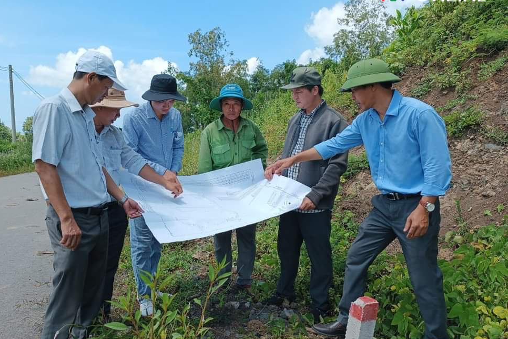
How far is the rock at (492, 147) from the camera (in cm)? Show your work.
Endpoints: (483, 145), (502, 149)
Physical span ~ 25.1 cm
Span in pixels = sqrt((502 - 483)**2 + (149 - 145)**2) = 19 px
Focal length ~ 410 px
Depth = focal length * physical span / span in pixels = 410 * 25.1 / 19 = 541.6 cm
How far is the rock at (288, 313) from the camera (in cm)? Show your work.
Endpoints: (279, 314), (296, 314)
Physical span ~ 14.1 cm
Span in pixels = 296 - 279 = 17 px
Depth = focal length * physical span / span in pixels = 410 * 14.1 / 17 = 340.1 cm
